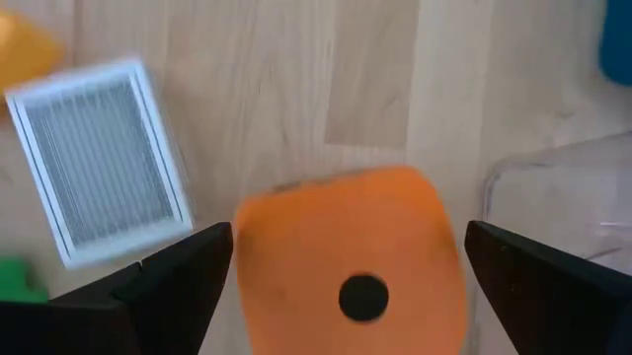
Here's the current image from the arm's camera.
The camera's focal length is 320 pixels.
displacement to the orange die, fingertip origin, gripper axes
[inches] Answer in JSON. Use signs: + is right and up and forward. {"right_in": 0.1, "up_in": -0.5, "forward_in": -0.1}
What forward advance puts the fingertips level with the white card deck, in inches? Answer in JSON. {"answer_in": 2.0}
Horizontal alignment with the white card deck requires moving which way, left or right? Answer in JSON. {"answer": "left"}
